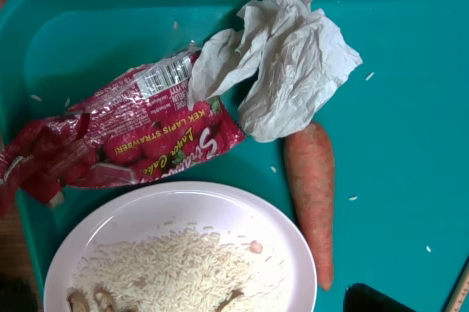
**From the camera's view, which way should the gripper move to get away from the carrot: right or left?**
Left.

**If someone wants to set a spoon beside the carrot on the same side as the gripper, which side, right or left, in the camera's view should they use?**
Left.

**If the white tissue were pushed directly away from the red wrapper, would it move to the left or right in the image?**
Right.

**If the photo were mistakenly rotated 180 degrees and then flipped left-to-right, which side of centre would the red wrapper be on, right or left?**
Left.

